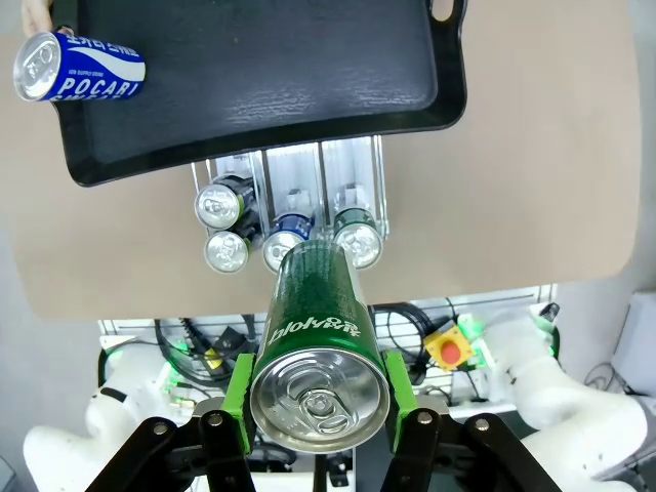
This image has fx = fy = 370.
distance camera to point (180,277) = 562mm
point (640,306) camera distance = 1450mm
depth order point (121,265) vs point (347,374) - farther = point (121,265)
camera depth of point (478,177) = 496mm
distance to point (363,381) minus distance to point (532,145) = -363mm
